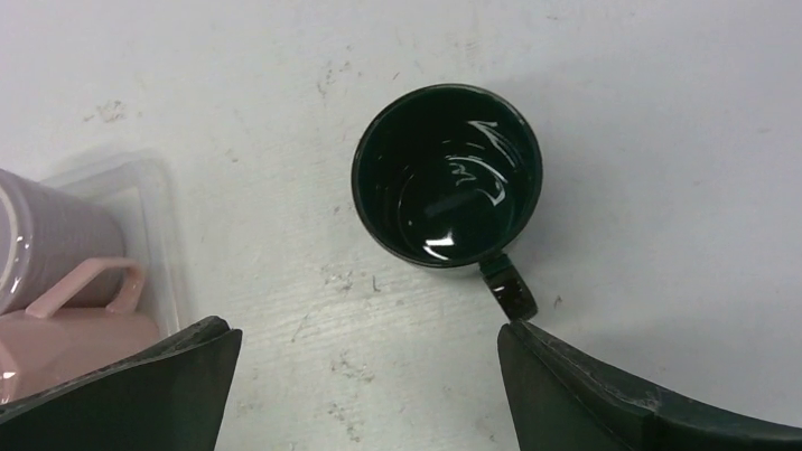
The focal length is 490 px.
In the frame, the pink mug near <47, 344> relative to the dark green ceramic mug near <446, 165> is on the left.
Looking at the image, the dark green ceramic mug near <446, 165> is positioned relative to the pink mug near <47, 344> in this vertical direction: up.
